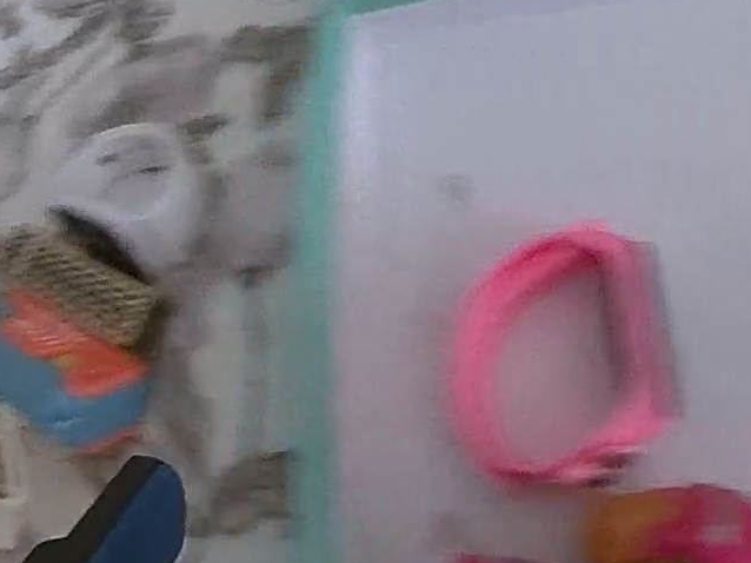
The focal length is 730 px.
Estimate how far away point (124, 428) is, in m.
0.194
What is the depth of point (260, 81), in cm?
24.5
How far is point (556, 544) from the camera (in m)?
0.162
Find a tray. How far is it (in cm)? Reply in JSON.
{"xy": [749, 93], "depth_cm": 20.0}
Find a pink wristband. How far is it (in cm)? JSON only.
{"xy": [644, 406], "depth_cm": 15.3}
